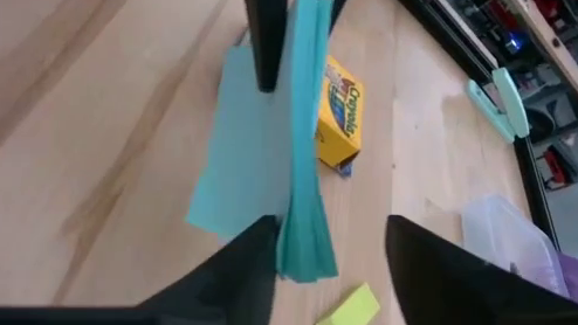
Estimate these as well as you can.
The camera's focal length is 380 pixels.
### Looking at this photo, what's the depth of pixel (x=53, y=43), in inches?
6.9 inches

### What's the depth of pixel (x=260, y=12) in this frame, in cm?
11.1 centimeters

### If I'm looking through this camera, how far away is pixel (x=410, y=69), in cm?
44.1 centimeters

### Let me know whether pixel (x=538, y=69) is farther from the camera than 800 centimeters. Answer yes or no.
No

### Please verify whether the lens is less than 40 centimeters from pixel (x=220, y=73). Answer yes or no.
Yes

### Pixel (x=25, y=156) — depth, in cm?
15.0 centimeters

